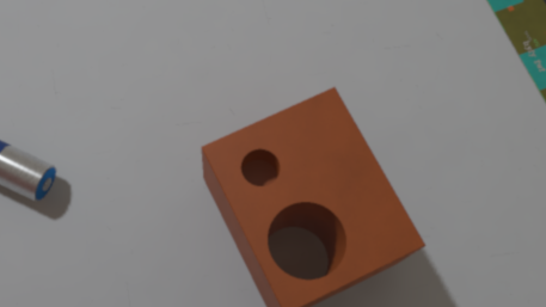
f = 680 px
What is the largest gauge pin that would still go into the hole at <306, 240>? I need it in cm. 4
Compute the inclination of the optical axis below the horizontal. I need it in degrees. 71
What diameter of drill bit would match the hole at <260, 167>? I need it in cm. 2
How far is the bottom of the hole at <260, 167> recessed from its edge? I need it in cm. 2
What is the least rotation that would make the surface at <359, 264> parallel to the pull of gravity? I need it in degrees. 90
